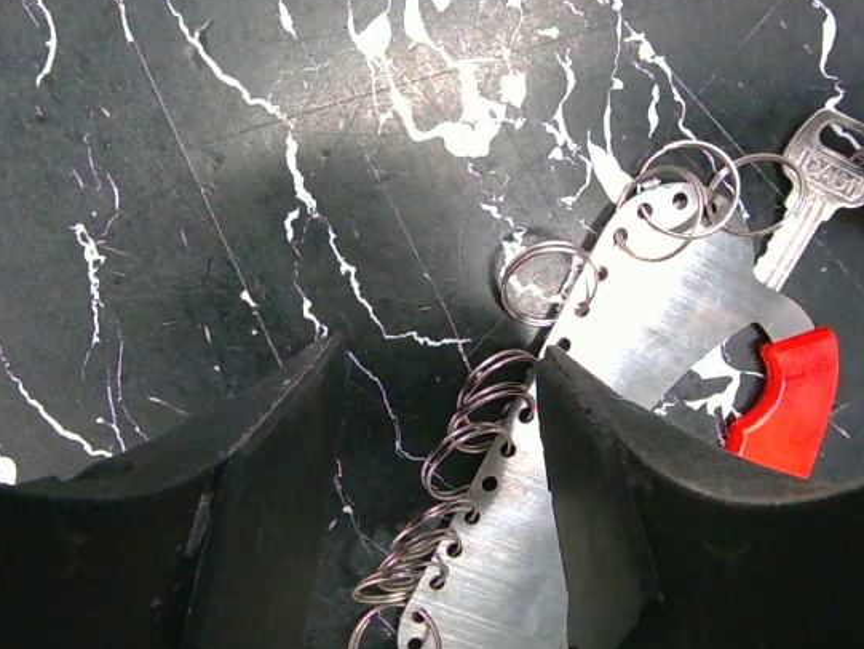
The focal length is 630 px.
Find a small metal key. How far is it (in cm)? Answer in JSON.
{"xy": [837, 183], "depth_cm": 16.1}
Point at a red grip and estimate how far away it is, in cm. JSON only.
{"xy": [781, 435], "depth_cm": 16.9}
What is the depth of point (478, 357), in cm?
15.6
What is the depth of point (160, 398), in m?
0.146
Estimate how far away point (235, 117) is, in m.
0.139
